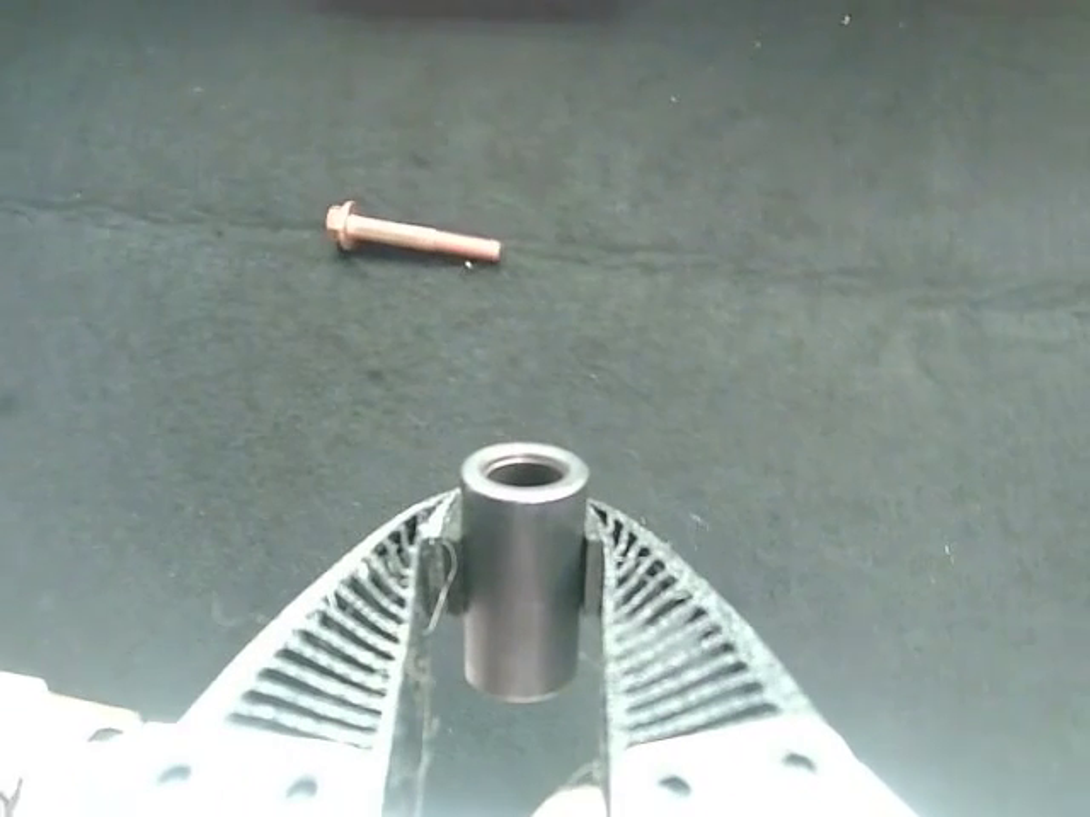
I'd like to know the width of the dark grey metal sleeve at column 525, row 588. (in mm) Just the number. 20
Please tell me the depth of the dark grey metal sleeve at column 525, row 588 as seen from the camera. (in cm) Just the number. 12
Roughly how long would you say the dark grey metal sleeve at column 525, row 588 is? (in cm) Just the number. 4
